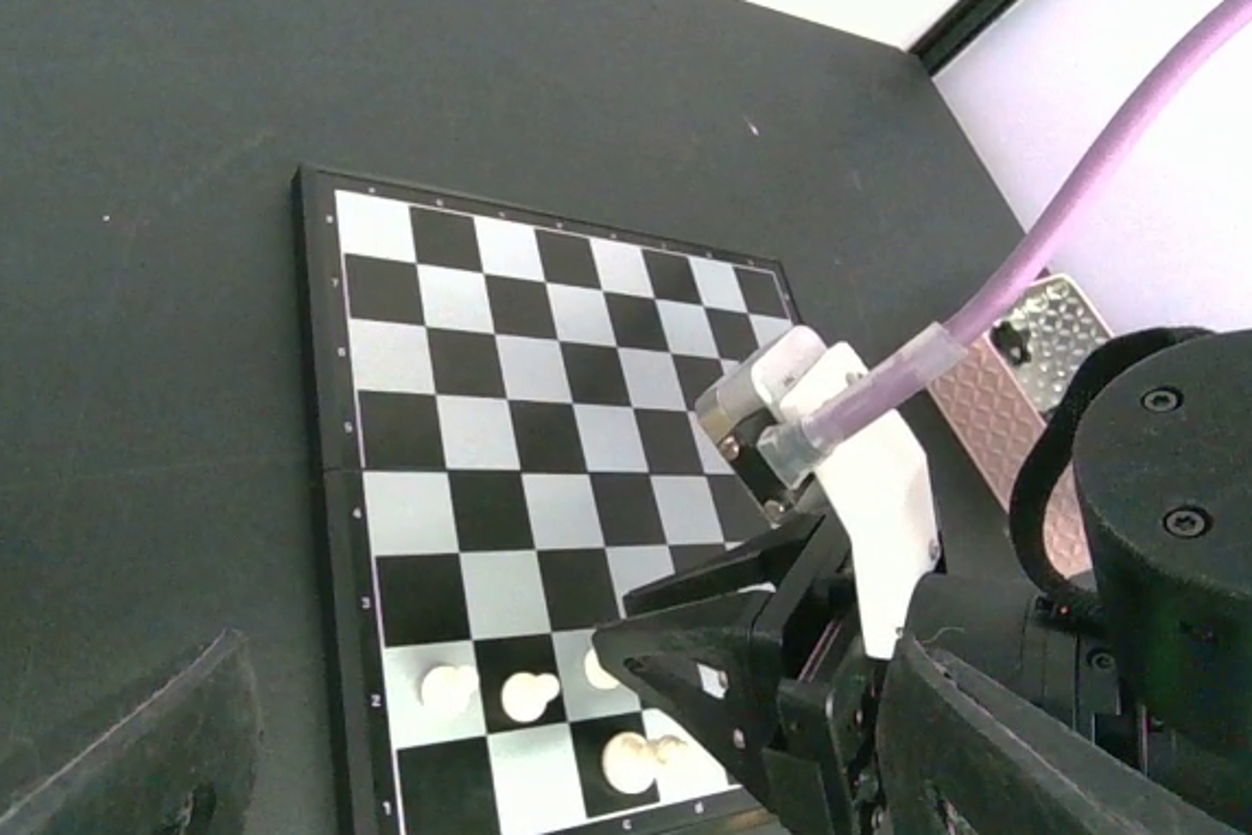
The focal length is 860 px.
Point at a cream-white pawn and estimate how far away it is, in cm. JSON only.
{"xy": [527, 696], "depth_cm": 29.0}
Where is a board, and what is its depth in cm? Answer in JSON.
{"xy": [512, 359], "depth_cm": 36.4}
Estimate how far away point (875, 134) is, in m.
0.688
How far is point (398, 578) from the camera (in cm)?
29.3
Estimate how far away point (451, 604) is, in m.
0.298
